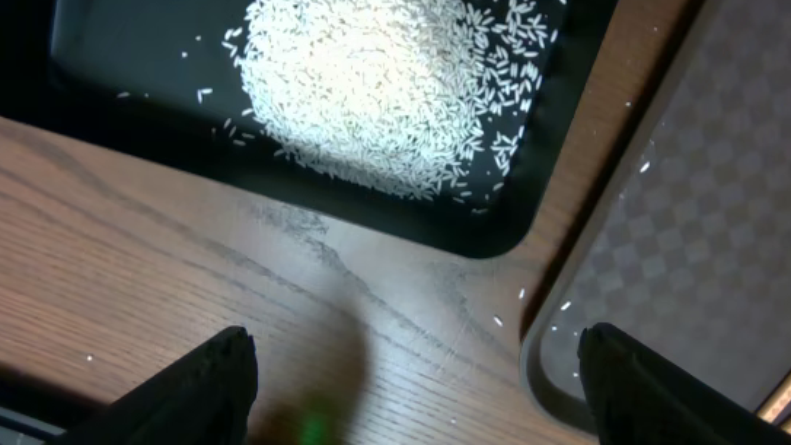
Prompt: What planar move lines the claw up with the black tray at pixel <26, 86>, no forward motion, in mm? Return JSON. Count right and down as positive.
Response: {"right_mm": -194, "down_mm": -12}

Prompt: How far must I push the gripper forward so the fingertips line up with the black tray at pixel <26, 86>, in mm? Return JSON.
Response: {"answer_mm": 161}

